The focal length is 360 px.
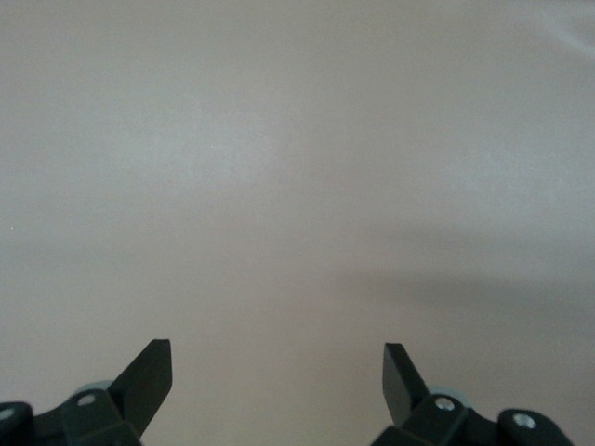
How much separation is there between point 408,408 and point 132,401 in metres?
0.091

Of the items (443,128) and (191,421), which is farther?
(191,421)

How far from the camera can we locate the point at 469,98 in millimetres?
572

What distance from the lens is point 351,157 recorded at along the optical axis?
0.590 meters

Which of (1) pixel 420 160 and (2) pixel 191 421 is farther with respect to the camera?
(2) pixel 191 421

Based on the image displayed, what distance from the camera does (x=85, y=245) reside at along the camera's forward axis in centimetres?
62.3

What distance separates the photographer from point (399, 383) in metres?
0.126

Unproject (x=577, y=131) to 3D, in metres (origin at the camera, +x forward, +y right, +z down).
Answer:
(0.570, 0.443, -0.153)

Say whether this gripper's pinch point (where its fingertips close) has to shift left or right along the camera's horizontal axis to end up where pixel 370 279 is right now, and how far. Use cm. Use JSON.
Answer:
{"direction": "right", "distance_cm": 12.8}

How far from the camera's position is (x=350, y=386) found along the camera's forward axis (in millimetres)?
626

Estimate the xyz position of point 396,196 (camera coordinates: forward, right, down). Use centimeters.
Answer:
(59.2, 15.8, -5.0)

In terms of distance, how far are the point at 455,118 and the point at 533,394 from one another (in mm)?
487

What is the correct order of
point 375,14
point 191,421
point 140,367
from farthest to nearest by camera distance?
point 191,421 → point 375,14 → point 140,367

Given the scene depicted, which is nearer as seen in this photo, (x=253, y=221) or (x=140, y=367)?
(x=140, y=367)

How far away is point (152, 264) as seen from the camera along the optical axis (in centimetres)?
62.1

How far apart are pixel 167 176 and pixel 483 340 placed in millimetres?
603

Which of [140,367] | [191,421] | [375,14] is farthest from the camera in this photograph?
[191,421]

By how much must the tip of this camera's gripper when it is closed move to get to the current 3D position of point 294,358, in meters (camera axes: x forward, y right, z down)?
(0.462, 0.000, 0.166)

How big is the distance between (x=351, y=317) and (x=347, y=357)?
0.072 metres

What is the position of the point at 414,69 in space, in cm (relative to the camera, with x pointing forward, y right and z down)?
(57.2, 18.2, -25.2)

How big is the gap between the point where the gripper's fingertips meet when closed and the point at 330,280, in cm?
45.1

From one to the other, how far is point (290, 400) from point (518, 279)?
1.449 ft

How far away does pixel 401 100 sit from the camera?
57.8cm

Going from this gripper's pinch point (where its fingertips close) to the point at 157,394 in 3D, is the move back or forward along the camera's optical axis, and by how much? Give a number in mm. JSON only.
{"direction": "back", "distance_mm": 27}

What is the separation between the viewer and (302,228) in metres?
0.604

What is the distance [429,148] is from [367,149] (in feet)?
0.325

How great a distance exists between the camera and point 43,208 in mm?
620
